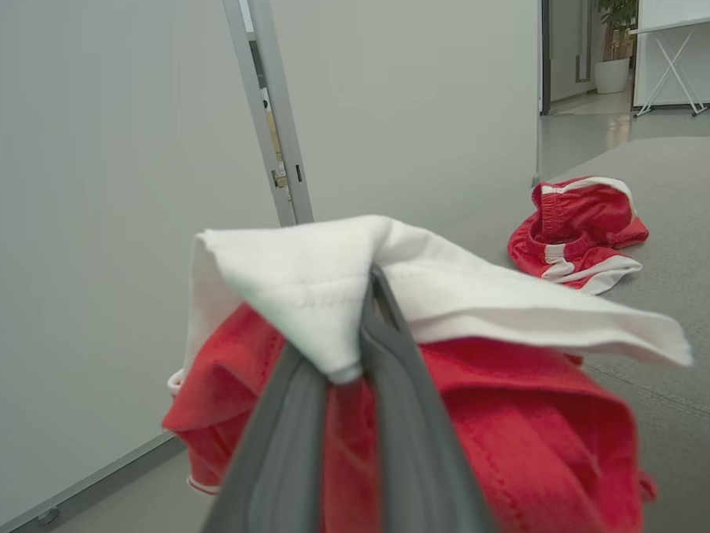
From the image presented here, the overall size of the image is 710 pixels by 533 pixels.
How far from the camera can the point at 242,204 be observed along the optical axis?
0.731 m

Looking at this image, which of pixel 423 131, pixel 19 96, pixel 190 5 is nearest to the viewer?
pixel 19 96

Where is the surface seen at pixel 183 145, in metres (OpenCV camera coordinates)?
(-0.295, -0.209, 0.640)

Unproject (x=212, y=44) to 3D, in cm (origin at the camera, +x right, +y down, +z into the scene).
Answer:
(-24.4, -38.2, 63.0)

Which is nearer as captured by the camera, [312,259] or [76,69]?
[312,259]

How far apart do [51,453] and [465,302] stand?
0.813 metres

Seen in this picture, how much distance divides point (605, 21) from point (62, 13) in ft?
16.857

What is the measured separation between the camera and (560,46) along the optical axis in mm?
3804

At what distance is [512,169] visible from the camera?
1.278m

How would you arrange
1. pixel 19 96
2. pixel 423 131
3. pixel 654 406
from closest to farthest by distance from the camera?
pixel 654 406 < pixel 19 96 < pixel 423 131

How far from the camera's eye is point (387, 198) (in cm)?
96.1

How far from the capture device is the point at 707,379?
0.345m

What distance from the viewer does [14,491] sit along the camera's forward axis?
23.30 inches

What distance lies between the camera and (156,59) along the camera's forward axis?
22.90 inches

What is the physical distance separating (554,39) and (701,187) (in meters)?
3.941

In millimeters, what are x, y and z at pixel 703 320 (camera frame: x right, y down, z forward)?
(350, 55, 389)

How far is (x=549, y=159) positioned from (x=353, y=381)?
2.905 metres

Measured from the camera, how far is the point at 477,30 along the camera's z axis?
1.019 metres

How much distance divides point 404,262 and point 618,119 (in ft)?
13.115

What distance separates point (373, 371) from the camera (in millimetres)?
71

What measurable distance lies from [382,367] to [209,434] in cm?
6.2

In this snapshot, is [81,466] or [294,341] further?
[81,466]

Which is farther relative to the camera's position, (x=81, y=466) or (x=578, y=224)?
(x=81, y=466)
